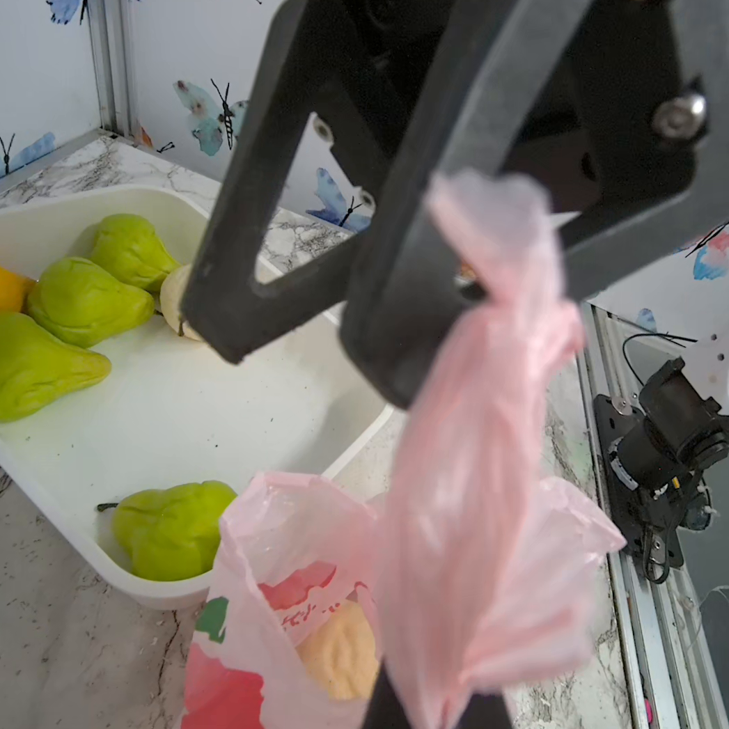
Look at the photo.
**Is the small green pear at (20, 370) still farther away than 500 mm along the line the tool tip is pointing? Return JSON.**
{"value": false}

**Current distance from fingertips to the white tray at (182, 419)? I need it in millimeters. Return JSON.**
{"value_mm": 368}

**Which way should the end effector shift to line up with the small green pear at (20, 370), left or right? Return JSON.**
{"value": "left"}

